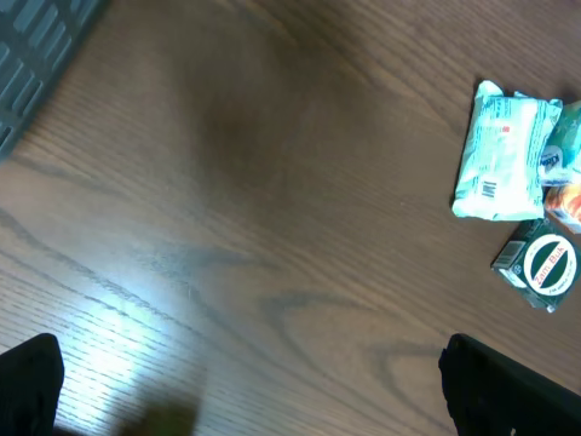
Prompt: In the direction the gripper is pointing, how far off is the chip bag at (500, 195)? Round it.
Response: 25cm

Prompt: How far is the round logo at (551, 256) from the end of the gripper fingers? Round it.
Response: 38cm

Prompt: What lateral correction lines the TCP up with the chip bag at (500, 195)? Round it.
Response: Right by 22cm

